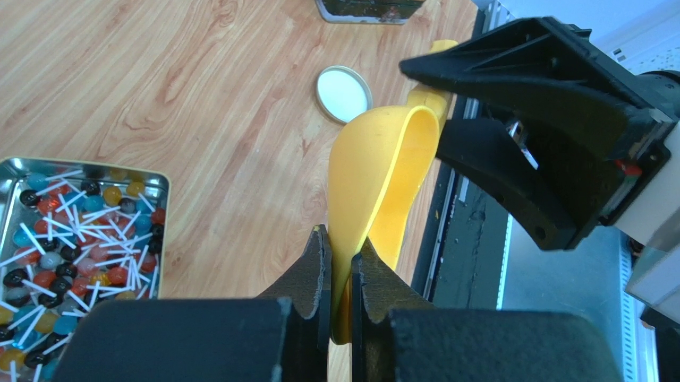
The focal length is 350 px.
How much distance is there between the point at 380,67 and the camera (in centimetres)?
52.8

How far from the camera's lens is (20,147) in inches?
11.49

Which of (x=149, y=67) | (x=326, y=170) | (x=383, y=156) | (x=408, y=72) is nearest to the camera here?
(x=383, y=156)

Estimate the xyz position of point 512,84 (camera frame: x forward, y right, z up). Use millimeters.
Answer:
(166, 81, 53)

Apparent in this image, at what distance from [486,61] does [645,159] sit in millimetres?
87

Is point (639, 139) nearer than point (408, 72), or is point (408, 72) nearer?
point (639, 139)

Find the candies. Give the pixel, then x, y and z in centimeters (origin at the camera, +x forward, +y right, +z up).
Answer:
(76, 239), at (28.5, -22.5, -3.8)

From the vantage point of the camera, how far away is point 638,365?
657mm

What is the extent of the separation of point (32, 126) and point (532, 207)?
398mm

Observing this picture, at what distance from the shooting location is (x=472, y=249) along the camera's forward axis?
0.518 m

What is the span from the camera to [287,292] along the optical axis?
0.080 m

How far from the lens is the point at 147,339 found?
3.1 cm

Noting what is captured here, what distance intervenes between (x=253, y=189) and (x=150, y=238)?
4.48 inches

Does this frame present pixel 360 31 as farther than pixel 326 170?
Yes

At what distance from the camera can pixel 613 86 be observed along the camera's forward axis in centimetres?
14.8

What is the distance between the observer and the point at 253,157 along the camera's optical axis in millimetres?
392

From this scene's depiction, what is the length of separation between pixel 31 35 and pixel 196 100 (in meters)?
0.147

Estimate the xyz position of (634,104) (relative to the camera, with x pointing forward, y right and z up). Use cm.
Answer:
(14.3, 12.2, 3.8)
